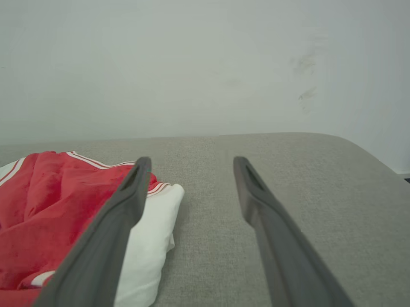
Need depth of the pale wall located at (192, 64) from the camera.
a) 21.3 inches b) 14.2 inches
a) 21.3 inches

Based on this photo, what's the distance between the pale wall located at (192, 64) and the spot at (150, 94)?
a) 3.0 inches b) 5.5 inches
b) 5.5 inches

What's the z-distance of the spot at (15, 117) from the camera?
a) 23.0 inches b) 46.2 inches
a) 23.0 inches

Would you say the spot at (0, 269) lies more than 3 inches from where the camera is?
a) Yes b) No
a) Yes

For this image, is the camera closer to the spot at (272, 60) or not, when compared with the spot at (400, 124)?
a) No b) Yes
b) Yes

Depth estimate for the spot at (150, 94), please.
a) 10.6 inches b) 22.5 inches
b) 22.5 inches

